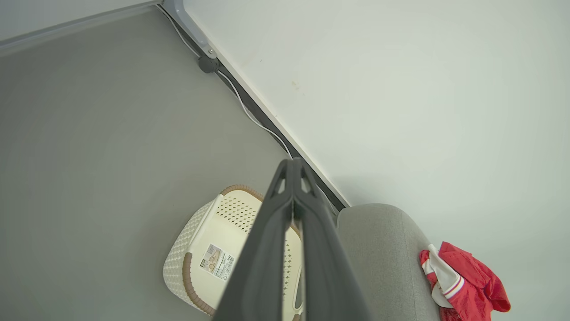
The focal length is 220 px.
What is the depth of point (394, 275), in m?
0.511
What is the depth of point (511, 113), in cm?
52.3
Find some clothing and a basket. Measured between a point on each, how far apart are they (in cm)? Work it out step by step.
Clothing: at (468, 290), depth ~ 45.3 cm
Basket: at (202, 257), depth ~ 45.1 cm
Difference across the image ~ 58.2 cm
Depth difference = 45.3 - 45.1 = 0.2 cm
Straight-line distance = sqrt(difference across the image**2 + depth difference**2) = sqrt(58.2**2 + 0.2**2) = 58.2 cm
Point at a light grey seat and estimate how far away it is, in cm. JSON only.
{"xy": [380, 235], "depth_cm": 60.2}
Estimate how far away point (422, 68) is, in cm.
52.3
